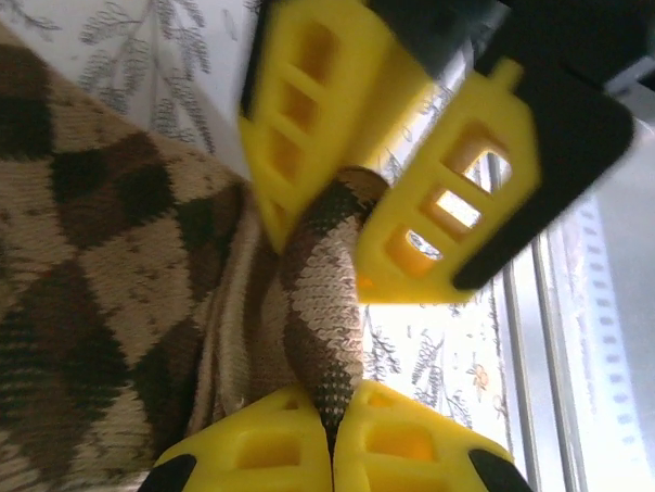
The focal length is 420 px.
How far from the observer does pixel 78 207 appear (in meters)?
0.087

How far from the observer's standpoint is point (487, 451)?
63 millimetres

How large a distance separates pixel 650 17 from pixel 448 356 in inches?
5.24

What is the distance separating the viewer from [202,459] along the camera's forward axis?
6.3 centimetres

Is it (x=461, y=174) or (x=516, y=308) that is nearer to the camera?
(x=461, y=174)

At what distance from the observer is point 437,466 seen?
60 mm

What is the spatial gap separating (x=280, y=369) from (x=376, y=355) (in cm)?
6.1

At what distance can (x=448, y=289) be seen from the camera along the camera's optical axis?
3.23 inches

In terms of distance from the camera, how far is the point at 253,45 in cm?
8.7

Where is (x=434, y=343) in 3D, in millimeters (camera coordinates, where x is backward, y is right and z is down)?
(-161, 41, 37)

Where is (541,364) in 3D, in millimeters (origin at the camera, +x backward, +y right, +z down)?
(-203, 103, 57)

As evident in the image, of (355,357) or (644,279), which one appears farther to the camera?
(644,279)

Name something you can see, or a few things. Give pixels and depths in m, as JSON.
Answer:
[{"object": "brown-and-tan diamond-checked knit sock", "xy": [92, 305], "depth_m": 0.083}]

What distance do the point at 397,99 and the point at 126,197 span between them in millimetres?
64

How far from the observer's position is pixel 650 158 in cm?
36.8

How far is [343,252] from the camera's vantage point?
0.285 ft

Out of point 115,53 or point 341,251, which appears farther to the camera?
point 115,53
